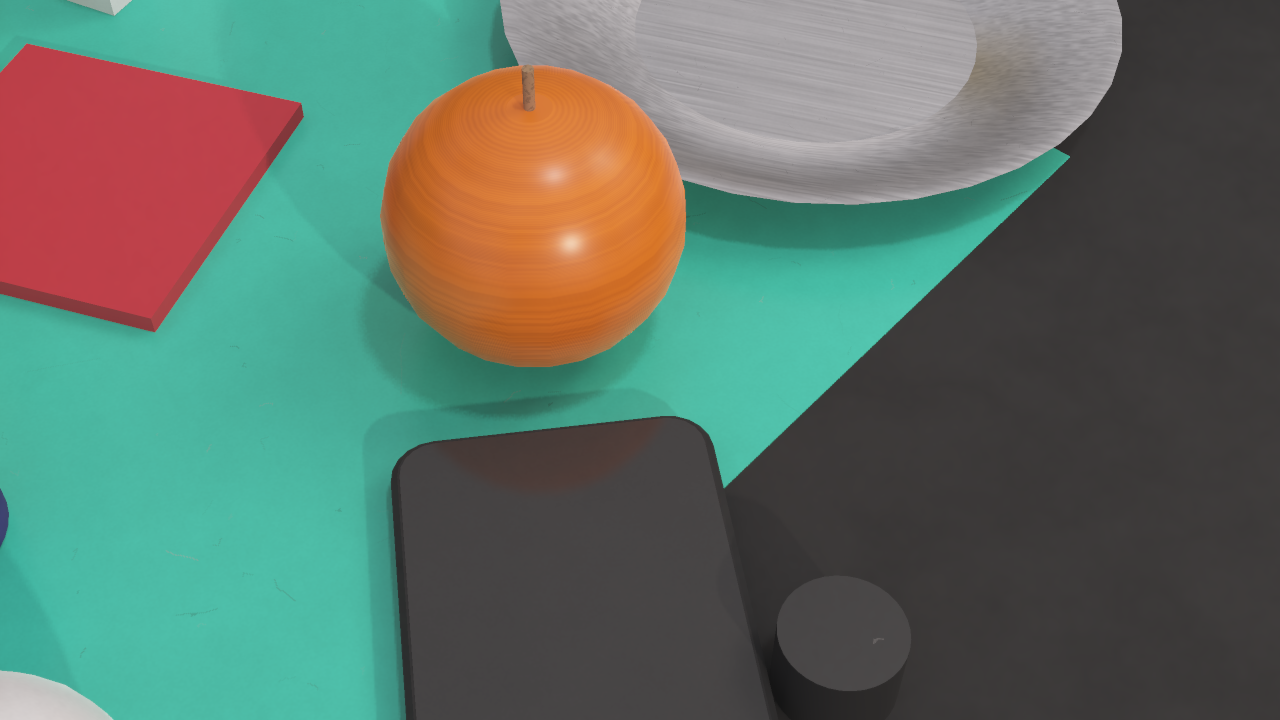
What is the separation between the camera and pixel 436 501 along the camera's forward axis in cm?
33.2

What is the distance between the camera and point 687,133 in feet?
1.334

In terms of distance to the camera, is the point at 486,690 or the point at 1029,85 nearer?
the point at 486,690

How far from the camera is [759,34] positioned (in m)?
0.445

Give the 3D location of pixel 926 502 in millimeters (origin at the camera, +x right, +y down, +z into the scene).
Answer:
(61, 31, 345)

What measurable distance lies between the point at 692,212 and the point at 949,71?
3.47 inches

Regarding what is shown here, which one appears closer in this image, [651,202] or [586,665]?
[586,665]

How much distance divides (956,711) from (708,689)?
4.9 cm

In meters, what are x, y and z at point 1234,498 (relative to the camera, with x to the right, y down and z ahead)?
(0.128, 0.030, 0.347)

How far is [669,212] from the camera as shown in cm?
34.0

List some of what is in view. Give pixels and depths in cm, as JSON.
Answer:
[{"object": "tile", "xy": [122, 180], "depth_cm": 40.1}]

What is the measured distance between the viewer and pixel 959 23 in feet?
1.477

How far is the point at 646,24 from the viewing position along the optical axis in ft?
1.469

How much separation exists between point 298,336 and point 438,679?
10.4 cm

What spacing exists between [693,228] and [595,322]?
71 mm

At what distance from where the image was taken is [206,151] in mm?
408

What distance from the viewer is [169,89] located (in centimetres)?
42.5

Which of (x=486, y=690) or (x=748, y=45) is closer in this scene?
(x=486, y=690)
